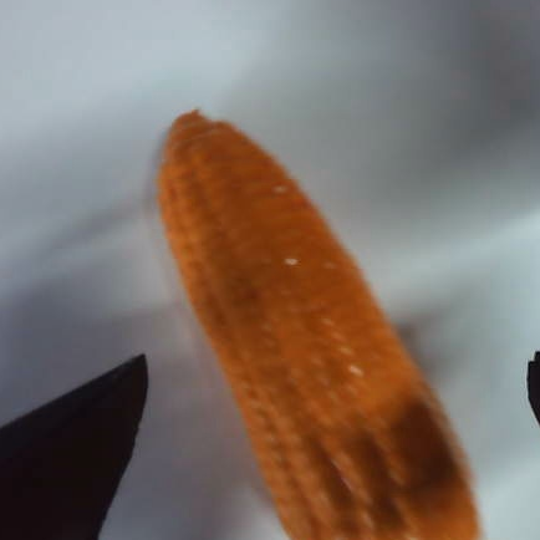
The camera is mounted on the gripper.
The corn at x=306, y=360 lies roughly 1.1 cm from the fingertips.
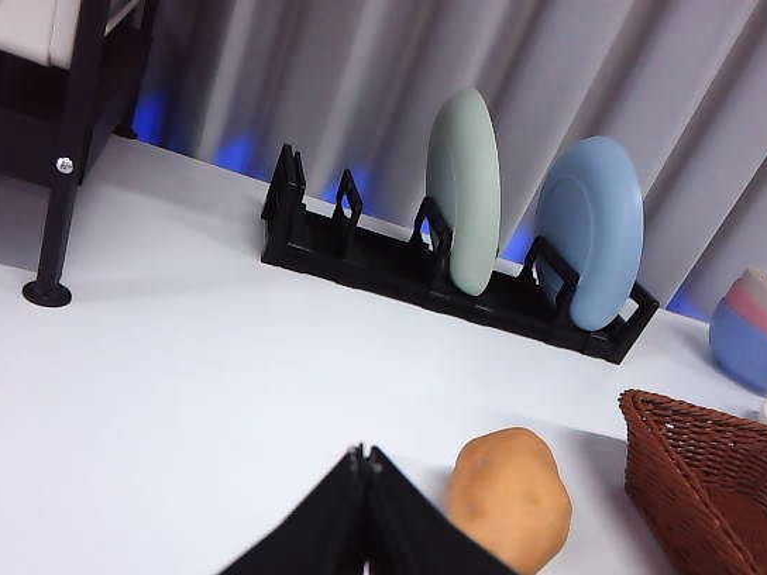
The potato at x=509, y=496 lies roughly 20.1 cm from the fingertips.
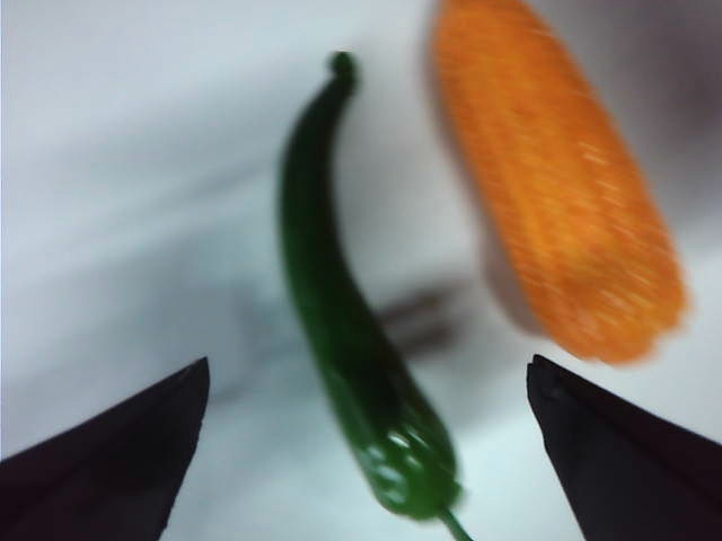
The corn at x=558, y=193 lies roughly 8.0 cm from the fingertips.
